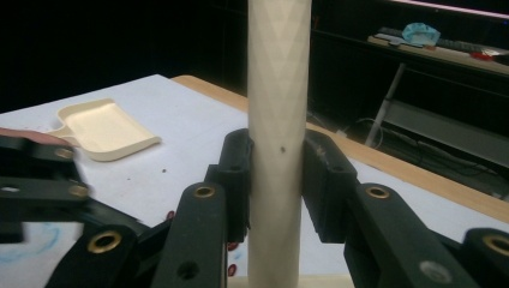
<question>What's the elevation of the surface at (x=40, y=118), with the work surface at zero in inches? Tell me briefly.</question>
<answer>Relative to the work surface, the height of the surface at (x=40, y=118) is 0.0 inches.</answer>
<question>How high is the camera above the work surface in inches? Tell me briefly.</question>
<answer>The lens's height over the work surface is 9.7 inches.</answer>
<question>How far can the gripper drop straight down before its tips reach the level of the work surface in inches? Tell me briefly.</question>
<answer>To bring its tips level with the work surface, the hand must descend 7.1 inches.</answer>
